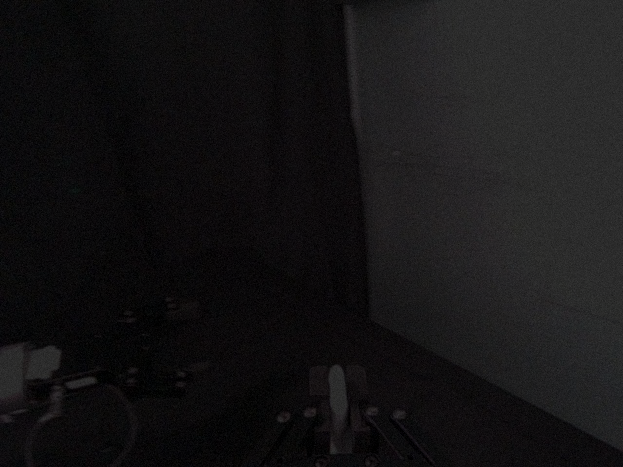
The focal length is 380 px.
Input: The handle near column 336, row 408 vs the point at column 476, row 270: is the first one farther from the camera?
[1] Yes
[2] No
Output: 2
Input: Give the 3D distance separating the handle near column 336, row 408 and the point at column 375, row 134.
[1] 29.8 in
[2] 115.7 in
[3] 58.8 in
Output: 1
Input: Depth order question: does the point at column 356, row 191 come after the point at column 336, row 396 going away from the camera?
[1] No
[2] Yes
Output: 2
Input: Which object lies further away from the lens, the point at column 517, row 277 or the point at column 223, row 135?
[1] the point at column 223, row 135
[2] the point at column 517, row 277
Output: 1
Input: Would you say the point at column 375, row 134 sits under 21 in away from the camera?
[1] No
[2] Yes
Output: 1
